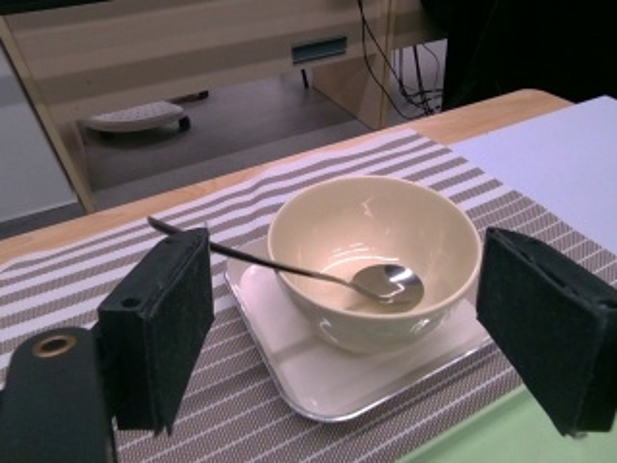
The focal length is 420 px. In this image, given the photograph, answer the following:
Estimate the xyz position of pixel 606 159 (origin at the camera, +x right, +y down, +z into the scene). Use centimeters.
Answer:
(29.8, -7.2, 42.0)

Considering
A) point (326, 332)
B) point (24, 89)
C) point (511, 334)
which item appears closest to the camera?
point (511, 334)

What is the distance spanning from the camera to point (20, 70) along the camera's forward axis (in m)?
1.068

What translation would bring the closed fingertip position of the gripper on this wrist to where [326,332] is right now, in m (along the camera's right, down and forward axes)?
(0.002, 0.048, 0.114)

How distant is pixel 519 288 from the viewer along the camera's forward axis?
0.087 m

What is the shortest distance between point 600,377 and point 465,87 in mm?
1521

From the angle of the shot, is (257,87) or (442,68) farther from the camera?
(257,87)

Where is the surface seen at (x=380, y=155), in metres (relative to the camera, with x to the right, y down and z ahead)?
(0.075, -0.079, 0.436)

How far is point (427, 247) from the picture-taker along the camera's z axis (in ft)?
0.917

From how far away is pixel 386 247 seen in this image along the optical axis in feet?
0.967

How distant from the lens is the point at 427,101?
1855 millimetres

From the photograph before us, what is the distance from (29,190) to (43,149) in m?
0.139

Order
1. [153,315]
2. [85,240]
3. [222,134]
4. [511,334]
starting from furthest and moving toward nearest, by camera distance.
[222,134], [85,240], [511,334], [153,315]

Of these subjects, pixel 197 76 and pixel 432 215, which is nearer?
pixel 432 215

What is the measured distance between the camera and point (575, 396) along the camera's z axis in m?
0.072

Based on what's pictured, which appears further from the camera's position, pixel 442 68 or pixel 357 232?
pixel 442 68

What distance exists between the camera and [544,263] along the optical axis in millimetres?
84

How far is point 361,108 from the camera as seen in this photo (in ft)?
5.873

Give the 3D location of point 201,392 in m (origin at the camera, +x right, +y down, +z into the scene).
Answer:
(-0.062, 0.094, 0.242)

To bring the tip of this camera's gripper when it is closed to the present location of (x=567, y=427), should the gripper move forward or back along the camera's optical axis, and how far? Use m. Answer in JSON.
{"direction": "back", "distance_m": 0.040}

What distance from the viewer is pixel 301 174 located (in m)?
0.414

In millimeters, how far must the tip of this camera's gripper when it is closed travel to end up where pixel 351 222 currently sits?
179

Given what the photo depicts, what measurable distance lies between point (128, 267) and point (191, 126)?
1.587 metres

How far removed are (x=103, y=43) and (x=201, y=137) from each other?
60.9 cm

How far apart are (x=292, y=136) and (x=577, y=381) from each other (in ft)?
5.559

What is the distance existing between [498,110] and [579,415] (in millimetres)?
548

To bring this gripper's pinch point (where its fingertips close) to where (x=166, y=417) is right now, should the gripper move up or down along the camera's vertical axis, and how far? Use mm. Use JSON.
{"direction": "down", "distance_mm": 24}
